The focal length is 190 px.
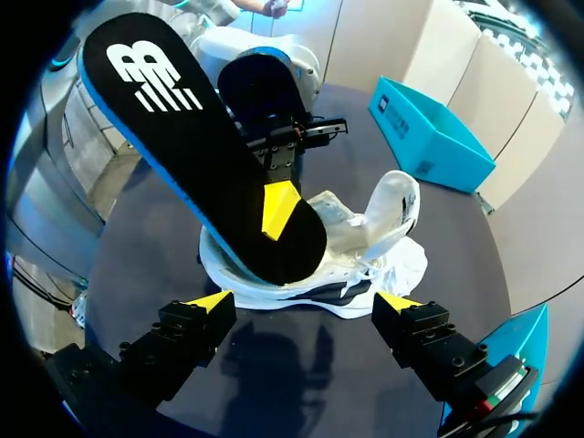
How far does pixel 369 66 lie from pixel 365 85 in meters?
0.217

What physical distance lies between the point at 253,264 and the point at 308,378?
18.0cm

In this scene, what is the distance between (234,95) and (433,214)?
41.9cm

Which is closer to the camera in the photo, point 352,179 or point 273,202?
point 273,202

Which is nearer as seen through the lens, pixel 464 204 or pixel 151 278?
pixel 151 278

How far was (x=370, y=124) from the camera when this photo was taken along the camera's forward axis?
50.7 centimetres

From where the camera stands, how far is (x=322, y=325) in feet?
0.725

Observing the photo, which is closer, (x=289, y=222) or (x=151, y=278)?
(x=289, y=222)

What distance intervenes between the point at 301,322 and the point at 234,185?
0.189 metres

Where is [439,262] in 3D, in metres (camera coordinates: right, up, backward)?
(0.254, -0.071, -0.293)

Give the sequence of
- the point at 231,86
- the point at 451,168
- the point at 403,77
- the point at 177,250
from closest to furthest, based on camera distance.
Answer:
the point at 231,86 → the point at 177,250 → the point at 451,168 → the point at 403,77

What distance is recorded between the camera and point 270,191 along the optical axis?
13.6cm

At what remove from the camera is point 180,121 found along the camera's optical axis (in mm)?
66

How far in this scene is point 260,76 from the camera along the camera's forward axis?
0.118 m

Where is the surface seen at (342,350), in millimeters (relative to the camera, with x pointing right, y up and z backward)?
(49, -162, -205)

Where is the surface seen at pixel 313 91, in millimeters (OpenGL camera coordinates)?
(12, 173, -207)

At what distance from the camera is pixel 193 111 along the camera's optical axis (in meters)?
0.073

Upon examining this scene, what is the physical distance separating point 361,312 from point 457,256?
0.266 m

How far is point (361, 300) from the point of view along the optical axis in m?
0.204

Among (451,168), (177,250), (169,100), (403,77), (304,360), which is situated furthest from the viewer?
(403,77)

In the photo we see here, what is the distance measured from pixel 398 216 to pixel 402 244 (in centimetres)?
10.2

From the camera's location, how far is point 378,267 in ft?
0.597

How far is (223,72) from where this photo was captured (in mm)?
109
